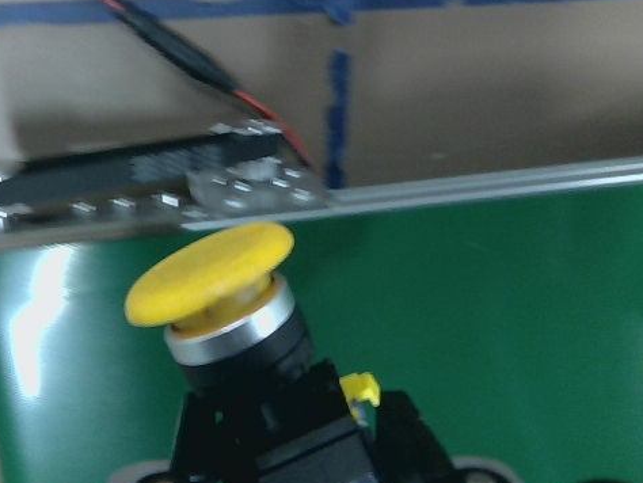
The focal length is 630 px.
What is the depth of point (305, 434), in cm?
13.1
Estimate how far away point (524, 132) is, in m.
0.303
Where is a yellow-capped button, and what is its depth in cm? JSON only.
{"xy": [213, 280], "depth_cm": 14.1}
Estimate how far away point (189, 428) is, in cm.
13.5
